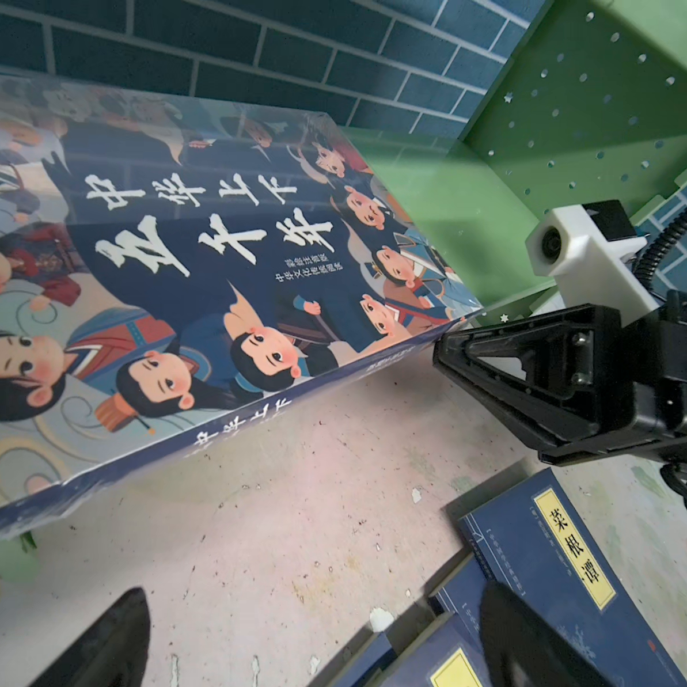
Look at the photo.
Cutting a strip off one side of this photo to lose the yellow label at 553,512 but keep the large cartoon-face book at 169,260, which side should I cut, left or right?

Right.

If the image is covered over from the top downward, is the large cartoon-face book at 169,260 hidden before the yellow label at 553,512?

Yes.

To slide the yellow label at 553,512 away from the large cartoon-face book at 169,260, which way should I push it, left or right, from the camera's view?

Right.

